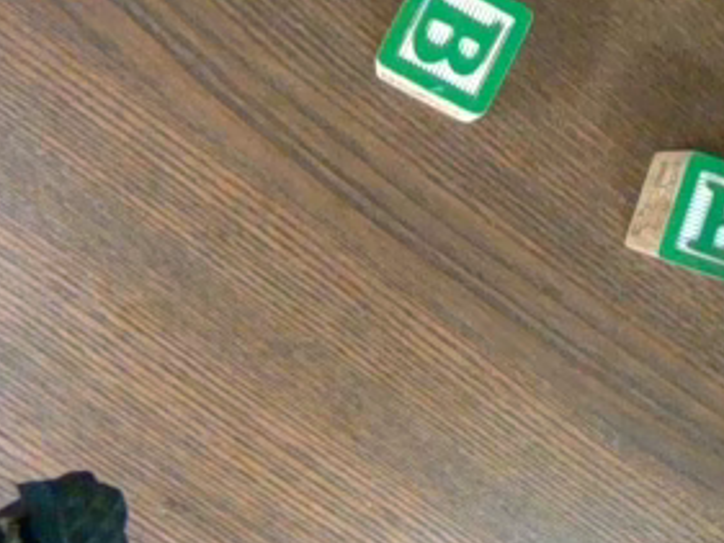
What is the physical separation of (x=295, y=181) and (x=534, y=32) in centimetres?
8.0

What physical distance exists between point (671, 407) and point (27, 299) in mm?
183

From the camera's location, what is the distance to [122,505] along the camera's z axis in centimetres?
10.5

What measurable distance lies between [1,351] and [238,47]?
0.102 metres

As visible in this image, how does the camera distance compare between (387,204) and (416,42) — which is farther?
(387,204)

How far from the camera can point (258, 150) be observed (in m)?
0.238

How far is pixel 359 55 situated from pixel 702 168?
0.099 meters

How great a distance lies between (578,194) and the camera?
9.30 inches

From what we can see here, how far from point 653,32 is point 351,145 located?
93 millimetres

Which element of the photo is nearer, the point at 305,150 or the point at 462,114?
the point at 462,114

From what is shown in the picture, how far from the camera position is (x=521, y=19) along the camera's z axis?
0.201 metres

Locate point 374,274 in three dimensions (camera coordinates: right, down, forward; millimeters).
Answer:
(5, 0, 241)

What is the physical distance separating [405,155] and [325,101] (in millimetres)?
26

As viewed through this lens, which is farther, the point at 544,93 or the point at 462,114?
the point at 544,93

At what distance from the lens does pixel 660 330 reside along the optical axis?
0.240 metres

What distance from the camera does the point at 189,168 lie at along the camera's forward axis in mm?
240

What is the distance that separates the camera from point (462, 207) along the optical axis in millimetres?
238

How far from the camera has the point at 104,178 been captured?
24.1cm

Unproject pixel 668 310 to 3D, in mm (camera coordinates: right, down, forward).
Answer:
(91, 12, 239)

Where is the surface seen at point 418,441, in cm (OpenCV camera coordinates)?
(1.7, 4.9, 24.7)

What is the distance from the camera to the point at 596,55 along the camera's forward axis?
23.1cm
